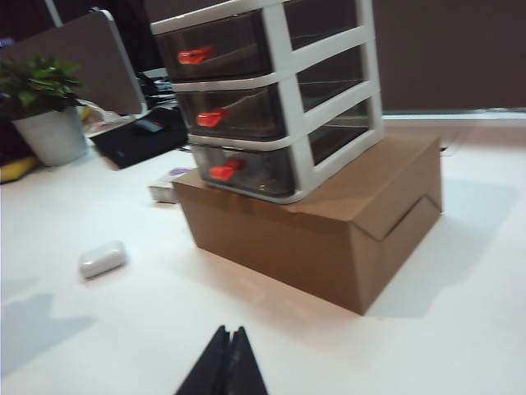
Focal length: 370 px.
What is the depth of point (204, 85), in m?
0.32
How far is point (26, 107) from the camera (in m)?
0.87
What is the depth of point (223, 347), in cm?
9.1
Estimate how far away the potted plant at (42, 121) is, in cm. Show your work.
Real size ≈ 27.1 cm
Edges: (37, 56), (46, 164)
Apparent size = √((46 − 37)² + (164 − 56)²) = 108 px
Depth = focal length × real size / apparent size = 370 × 27.1 / 108 = 92.8 cm
